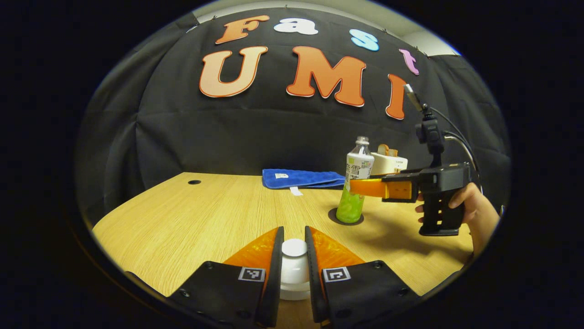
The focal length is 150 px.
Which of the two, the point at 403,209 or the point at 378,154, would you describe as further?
the point at 378,154

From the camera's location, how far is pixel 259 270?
6.6 centimetres

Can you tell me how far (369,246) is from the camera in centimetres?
20.9

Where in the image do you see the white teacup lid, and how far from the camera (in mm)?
[294,249], 104 mm

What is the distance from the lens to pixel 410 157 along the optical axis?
2.251 ft

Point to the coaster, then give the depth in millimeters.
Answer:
(333,218), 333 millimeters

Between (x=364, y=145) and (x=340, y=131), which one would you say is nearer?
(x=364, y=145)

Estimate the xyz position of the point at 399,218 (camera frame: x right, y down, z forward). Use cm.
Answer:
(30.0, 16.3, 30.1)

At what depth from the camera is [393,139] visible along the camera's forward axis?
2.097 feet

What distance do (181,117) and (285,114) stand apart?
1.624ft

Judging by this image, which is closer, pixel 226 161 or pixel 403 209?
pixel 403 209

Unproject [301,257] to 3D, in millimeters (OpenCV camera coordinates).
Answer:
(8, 82, 95)

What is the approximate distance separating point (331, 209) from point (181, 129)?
728 millimetres

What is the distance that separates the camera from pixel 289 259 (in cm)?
9.4

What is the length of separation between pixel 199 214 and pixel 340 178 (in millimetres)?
501

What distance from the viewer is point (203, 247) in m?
0.179

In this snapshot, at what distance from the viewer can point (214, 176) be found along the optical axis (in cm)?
61.3

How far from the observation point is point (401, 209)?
1.166ft

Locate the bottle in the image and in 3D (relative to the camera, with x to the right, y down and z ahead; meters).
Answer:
(350, 207), at (0.137, 0.107, 0.307)

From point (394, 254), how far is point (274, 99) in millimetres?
701
